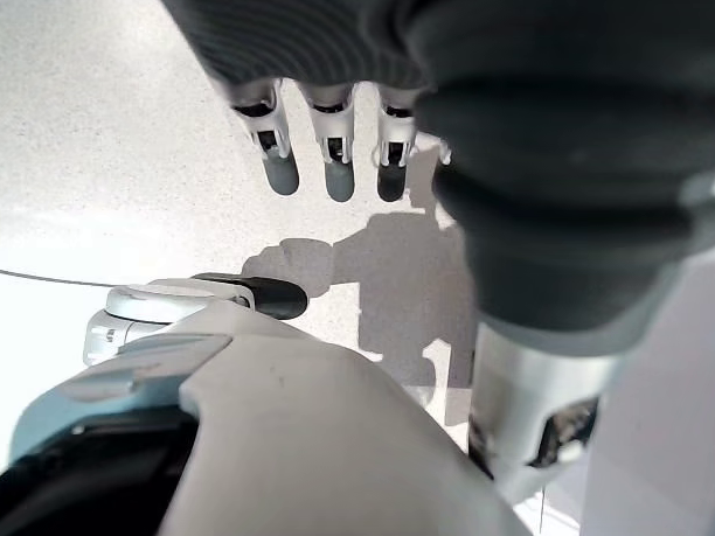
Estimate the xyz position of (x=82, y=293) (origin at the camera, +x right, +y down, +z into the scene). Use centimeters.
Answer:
(-44.0, 4.3, 57.7)

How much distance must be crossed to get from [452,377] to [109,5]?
3.033 ft

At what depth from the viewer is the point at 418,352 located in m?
0.757

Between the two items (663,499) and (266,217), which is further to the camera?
(266,217)

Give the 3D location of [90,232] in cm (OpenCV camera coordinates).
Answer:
(-42.9, -5.4, 58.6)

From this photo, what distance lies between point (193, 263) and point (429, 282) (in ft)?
1.527

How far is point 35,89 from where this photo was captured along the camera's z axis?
582mm

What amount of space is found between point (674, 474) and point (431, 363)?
414mm

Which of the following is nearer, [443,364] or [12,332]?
[12,332]

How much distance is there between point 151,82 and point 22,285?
1.265 ft

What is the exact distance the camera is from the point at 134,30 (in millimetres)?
634

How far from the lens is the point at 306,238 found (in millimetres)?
702

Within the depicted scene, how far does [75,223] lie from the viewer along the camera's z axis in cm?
58.1

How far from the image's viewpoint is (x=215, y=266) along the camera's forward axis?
64.3 cm

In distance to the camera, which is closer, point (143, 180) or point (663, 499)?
point (663, 499)

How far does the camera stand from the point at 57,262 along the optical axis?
0.570 m

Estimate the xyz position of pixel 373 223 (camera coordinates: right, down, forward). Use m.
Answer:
(0.032, -0.090, 0.744)

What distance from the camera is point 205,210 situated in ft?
2.120

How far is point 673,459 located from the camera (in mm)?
418

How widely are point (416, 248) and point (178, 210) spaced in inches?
18.08

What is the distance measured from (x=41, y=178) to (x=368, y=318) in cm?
58.8
